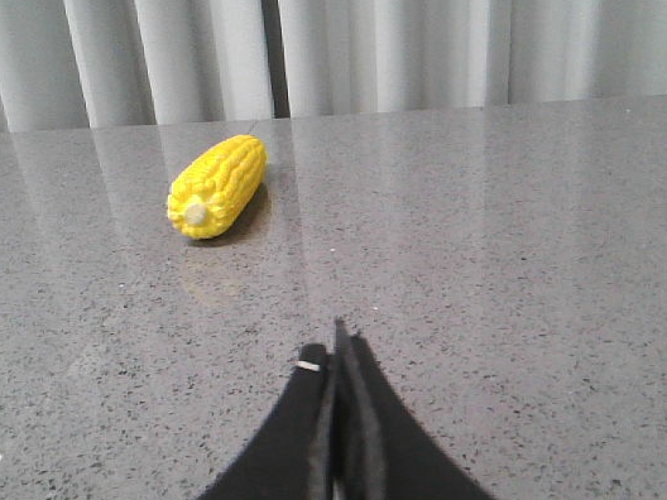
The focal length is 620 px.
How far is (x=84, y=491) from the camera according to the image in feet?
0.77

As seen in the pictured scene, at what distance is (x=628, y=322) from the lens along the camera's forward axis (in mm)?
307

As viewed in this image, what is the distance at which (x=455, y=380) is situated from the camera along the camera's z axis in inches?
10.86

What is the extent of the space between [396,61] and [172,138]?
277mm

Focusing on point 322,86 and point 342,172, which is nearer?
point 342,172

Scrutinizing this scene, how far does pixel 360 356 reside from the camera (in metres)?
0.11

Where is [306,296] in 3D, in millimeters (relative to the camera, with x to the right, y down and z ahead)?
(-15, 26, 353)

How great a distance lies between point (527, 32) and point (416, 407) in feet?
1.95

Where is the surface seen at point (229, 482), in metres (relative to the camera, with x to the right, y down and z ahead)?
(-0.012, 0.026, 0.073)

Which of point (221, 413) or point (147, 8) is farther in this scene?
point (147, 8)

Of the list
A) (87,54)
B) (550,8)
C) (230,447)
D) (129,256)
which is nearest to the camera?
(230,447)

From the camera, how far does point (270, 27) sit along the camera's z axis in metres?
0.75

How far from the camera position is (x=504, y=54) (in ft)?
2.38

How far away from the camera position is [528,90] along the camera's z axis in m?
0.75

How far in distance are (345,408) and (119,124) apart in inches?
31.07

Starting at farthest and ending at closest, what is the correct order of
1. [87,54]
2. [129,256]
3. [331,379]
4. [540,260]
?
[87,54], [129,256], [540,260], [331,379]

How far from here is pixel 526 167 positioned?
1.740 feet

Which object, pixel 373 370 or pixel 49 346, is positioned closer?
pixel 373 370

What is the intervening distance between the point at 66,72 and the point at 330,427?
32.04 inches

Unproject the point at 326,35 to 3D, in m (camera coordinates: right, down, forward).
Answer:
(-0.008, -0.259, 0.742)

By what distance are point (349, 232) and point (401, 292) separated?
92 millimetres

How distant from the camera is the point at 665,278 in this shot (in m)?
0.34

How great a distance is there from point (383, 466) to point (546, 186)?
0.45 meters
